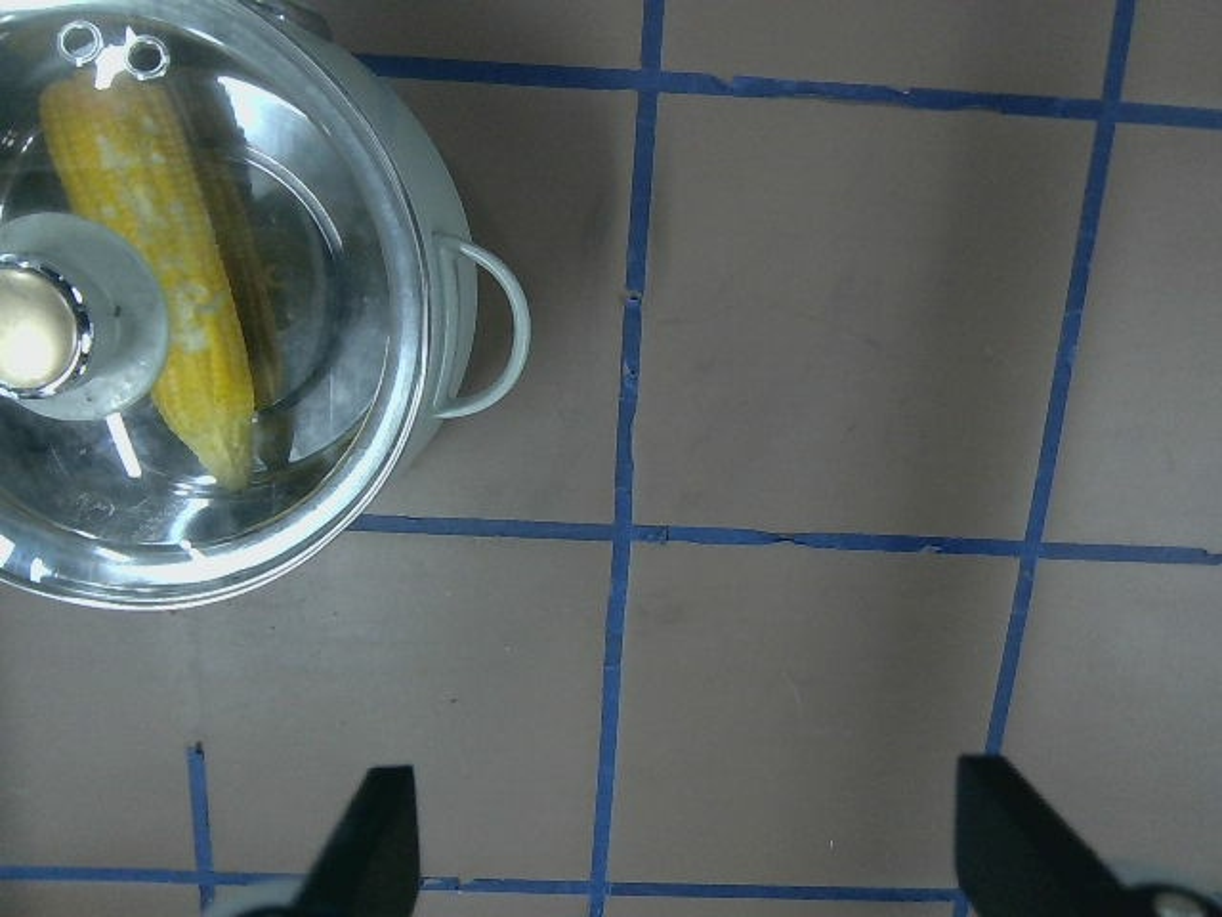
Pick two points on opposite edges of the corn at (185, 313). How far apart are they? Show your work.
Real span ≈ 16.9 cm
Edge pixels: (95, 87), (249, 472)
Apparent span = √((249 − 95)² + (472 − 87)²) = 415 px
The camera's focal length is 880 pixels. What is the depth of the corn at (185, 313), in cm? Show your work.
Distance from the camera = focal length × real span ÷ apparent span = 880 × 16.9 ÷ 415 = 35.8 cm
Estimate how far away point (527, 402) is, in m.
0.48
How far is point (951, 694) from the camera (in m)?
0.53
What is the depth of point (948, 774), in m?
0.55
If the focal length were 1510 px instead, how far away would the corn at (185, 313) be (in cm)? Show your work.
Distance from the camera = focal length × real span ÷ apparent span = 1510 × 16.9 ÷ 415 = 61.5 cm
